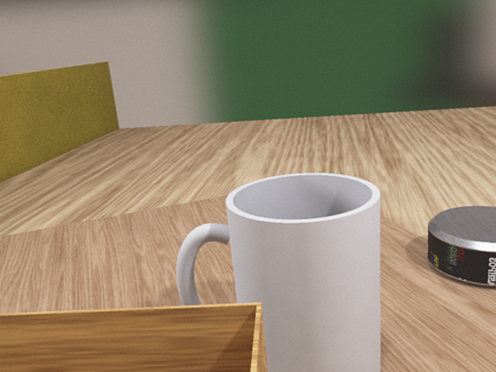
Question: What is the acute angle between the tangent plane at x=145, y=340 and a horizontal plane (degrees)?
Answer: 90 deg

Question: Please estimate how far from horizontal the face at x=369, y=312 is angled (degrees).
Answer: 90 deg

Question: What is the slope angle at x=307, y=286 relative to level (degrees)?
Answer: 90 deg

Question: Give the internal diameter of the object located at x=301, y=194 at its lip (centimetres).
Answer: 7.3 centimetres

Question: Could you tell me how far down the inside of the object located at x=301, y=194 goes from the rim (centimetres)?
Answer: 10.1 centimetres

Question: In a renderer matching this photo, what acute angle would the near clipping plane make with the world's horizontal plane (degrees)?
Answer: 73 deg

